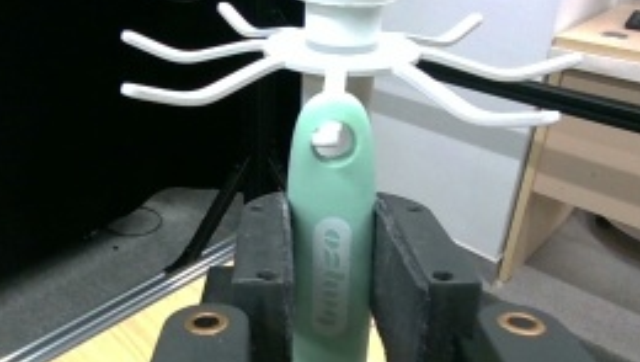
<question>If you measured from the camera, would the surface at 257,119 or the surface at 20,181 be closer? Return JSON.</question>
<answer>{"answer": "surface at 20,181"}</answer>
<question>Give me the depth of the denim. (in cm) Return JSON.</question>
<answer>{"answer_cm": null}</answer>
<question>From where this photo was taken, how far away is the surface at 513,176, in cm? Return JSON.</question>
<answer>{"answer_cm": 157}</answer>
<question>Find the spatula handle. Give the pixel, then the depth in cm. Return JSON.</question>
<answer>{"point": [331, 242], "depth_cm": 10}</answer>
